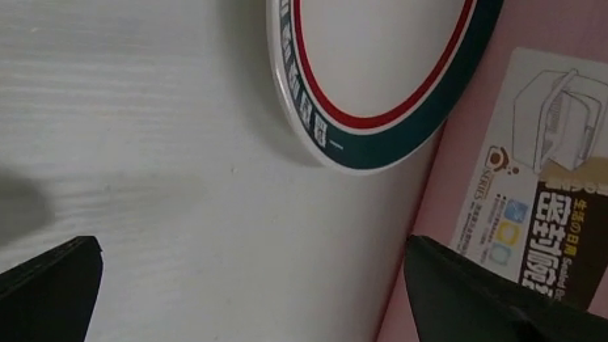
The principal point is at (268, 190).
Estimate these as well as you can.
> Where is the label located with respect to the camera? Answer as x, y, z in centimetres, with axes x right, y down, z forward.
(15.3, -3.1, 25.3)
